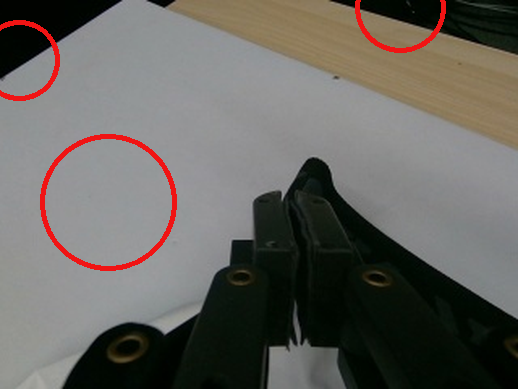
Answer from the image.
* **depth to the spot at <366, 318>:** 6.2 cm.
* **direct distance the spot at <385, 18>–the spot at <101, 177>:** 23.0 cm.
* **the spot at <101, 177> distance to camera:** 18.2 cm.
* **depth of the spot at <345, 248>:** 7.7 cm.
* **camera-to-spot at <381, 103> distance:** 18.5 cm.
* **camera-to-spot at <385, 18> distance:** 26.3 cm.
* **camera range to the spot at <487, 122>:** 19.6 cm.
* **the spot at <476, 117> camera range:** 19.9 cm.
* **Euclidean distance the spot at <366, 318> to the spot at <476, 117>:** 18.4 cm.
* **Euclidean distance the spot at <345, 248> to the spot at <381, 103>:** 13.1 cm.
